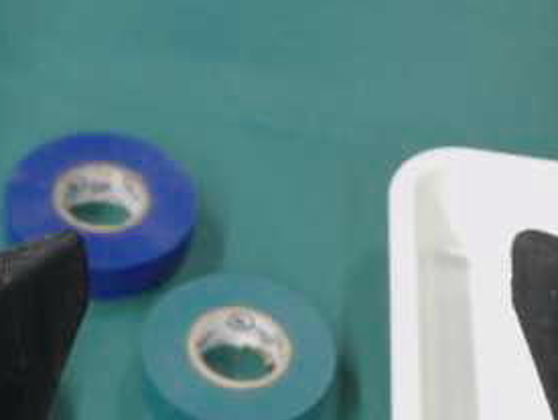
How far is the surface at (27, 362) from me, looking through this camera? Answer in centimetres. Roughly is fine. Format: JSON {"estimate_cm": 13}
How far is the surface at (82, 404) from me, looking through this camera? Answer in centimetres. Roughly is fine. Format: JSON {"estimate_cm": 46}
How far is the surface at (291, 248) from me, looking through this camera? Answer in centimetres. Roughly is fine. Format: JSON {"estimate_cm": 52}
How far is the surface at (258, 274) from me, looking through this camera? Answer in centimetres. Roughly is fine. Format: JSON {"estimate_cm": 51}
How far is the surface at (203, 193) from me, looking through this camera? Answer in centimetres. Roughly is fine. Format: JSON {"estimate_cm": 54}
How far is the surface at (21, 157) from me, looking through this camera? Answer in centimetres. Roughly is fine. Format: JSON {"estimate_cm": 54}
